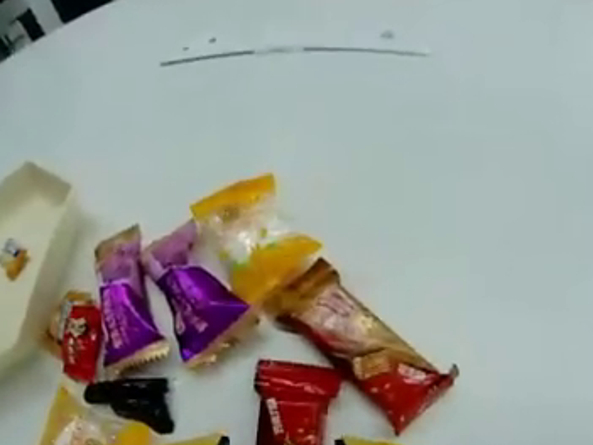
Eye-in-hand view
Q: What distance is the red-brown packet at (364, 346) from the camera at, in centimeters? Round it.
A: 14 cm
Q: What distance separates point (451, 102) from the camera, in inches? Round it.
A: 10 in
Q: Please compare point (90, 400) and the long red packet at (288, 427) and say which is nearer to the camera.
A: the long red packet at (288, 427)
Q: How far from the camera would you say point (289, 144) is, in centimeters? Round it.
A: 24 cm
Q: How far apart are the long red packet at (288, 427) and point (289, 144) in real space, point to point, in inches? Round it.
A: 7 in
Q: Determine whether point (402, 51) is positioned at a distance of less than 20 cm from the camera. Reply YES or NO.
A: NO
